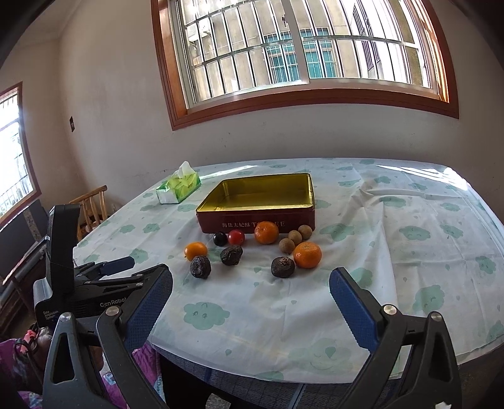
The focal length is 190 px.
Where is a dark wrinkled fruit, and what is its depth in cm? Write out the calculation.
Pixel: (231, 254)
Endpoints: (220, 255), (241, 255)
Size in the image = 241 - 220 = 21 px
Physical size ≈ 3.3 cm
Distance = focal length * physical size / size in the image = 190 * 3.3 / 21 = 29.9 cm
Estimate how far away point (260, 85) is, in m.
0.907
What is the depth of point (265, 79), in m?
0.880
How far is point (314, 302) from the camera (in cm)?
21.6
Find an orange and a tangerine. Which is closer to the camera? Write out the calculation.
Orange: pixel (307, 253), depth ≈ 26.1 cm
Tangerine: pixel (195, 249), depth ≈ 31.9 cm
Depths: 26.1 < 31.9
Closer to the camera: orange
